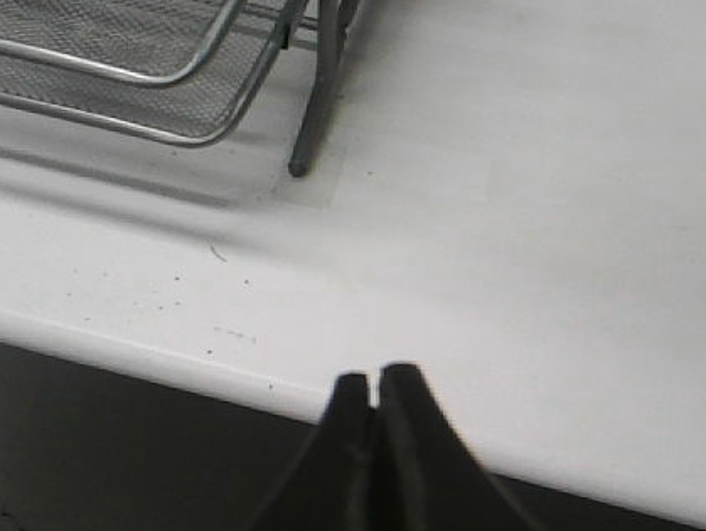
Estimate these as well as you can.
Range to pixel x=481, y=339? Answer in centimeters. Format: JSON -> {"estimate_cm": 38.1}
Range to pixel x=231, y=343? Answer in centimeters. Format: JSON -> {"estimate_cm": 37.8}
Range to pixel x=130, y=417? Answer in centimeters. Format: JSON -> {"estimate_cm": 112.2}
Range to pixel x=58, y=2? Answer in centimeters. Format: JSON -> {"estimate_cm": 46.5}
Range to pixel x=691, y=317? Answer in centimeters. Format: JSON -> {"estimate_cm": 38.9}
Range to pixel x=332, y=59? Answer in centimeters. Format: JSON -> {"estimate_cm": 43.4}
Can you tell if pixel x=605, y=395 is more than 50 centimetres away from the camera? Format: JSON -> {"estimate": false}
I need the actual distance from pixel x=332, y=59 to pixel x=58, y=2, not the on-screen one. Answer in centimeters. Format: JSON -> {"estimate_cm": 16.3}
